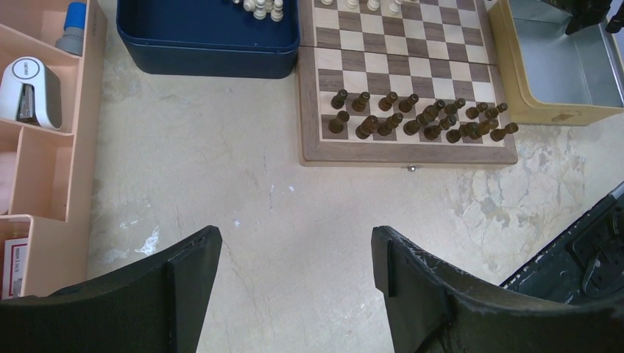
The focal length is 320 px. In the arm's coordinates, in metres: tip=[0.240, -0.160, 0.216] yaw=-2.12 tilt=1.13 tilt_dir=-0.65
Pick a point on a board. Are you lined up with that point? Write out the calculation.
Board: pixel (347, 64)
Spot straight below the gripper: (269, 256)
Gap right in the picture ≈ 0.083 m
Gap up in the picture ≈ 0.229 m
Picture right, in the arm's axes = (cos(yaw), sin(yaw)) = (cos(-2.12), sin(-2.12)) = (-0.522, -0.853)
Picture up, in the arm's axes = (-sin(yaw), cos(yaw)) = (0.853, -0.522)
Move = gap right · picture right + gap up · picture up = 0.083 · (-0.522, -0.853) + 0.229 · (0.853, -0.522) = (0.152, -0.190) m
Target = tip + move = (0.240, -0.160) + (0.152, -0.190) = (0.392, -0.350) m
Length of the move = √(0.152² + (-0.190)²) = 0.243 m
Lined up (within 0.02 m)? 0.243 ≥ 0.02, so no
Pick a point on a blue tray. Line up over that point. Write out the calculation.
Blue tray: pixel (221, 31)
Spot straight below the gripper: (269, 256)
Gap right in the picture ≈ -0.072 m
Gap up in the picture ≈ 0.268 m
Picture right, in the arm's axes = (cos(yaw), sin(yaw)) = (cos(-2.12), sin(-2.12)) = (-0.522, -0.853)
Picture up, in the arm's axes = (-sin(yaw), cos(yaw)) = (0.853, -0.522)
Move = gap right · picture right + gap up · picture up = -0.072 · (-0.522, -0.853) + 0.268 · (0.853, -0.522) = (0.266, -0.078) m
Target = tip + move = (0.240, -0.160) + (0.266, -0.078) = (0.506, -0.238) m
Length of the move = √(0.266² + (-0.078)²) = 0.277 m
Lined up to begin with (within 0.02 m)? 0.277 ≥ 0.02, so no
